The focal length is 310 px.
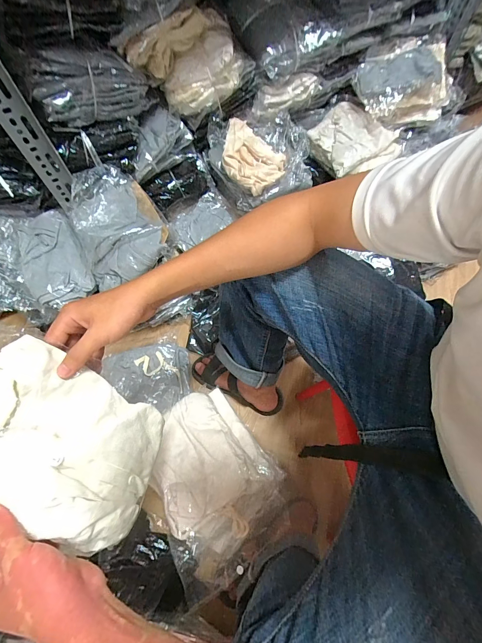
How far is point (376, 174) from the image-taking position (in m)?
0.305

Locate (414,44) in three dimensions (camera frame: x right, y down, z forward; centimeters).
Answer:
(49.5, -79.1, 87.8)

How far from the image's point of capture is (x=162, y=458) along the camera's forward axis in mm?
679

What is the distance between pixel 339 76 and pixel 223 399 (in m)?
0.985

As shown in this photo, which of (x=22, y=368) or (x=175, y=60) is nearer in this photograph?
(x=22, y=368)

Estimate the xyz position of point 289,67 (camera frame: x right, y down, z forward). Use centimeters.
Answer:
(12.5, -64.6, 78.4)

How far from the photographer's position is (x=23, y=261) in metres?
0.716

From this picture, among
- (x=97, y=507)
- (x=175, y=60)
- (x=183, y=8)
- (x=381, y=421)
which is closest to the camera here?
(x=97, y=507)

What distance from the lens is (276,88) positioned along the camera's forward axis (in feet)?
2.698

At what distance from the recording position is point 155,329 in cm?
92.9

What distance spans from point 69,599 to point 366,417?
37.5 centimetres

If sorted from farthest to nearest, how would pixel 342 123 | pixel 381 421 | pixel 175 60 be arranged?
1. pixel 342 123
2. pixel 175 60
3. pixel 381 421

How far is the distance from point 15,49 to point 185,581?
1036 mm

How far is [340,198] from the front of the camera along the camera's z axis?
1.132 ft

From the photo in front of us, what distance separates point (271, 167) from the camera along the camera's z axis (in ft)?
2.474

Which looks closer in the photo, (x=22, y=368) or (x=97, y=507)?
(x=22, y=368)

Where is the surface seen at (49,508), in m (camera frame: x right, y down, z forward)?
(-0.198, 0.193, 0.318)

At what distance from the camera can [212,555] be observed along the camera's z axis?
2.113ft

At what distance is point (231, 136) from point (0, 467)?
0.825m

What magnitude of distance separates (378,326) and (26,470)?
0.456m

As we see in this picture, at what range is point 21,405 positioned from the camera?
323 millimetres

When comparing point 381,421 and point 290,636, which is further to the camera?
point 381,421

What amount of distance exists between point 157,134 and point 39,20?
10.76 inches
